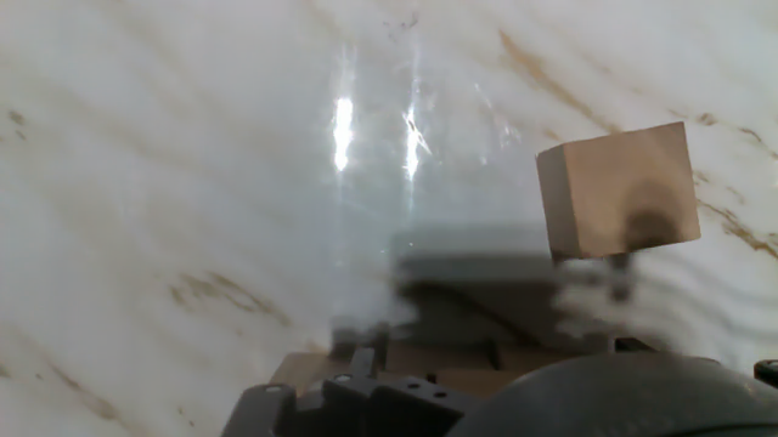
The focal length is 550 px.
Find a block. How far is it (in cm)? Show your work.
Position in the image: (616, 182)
Edges: (607, 136), (629, 252)
Apparent size = √((629 - 607)² + (252 - 136)²) = 118 px
True size ≈ 5.7 cm
Depth = focal length · true size / apparent size = 550 · 5.7 / 118 = 26.6 cm
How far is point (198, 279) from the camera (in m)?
0.33
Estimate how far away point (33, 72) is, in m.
0.33
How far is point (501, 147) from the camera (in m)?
0.33
